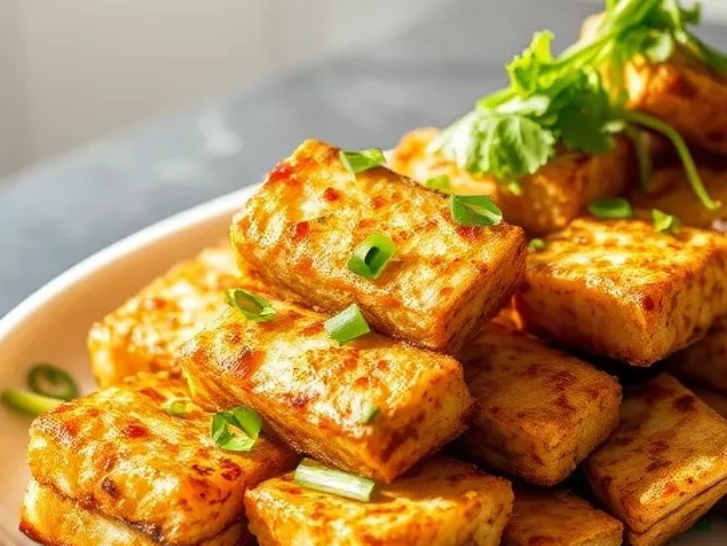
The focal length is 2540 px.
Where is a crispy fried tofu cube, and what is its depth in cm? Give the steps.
Pixel: (360, 206)
Edges: (245, 204), (509, 295)
Size in pixels = sqrt((509 - 245)^2 + (295 - 204)^2) = 279 px
Real size ≈ 6.5 cm
Depth = focal length * real size / size in pixels = 2540 * 6.5 / 279 = 59.2 cm
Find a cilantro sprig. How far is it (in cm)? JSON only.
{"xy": [587, 84], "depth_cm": 66.0}
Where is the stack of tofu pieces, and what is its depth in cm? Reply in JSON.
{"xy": [500, 370], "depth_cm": 59.6}
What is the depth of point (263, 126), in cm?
87.7
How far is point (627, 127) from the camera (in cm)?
66.4
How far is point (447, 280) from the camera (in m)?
0.574
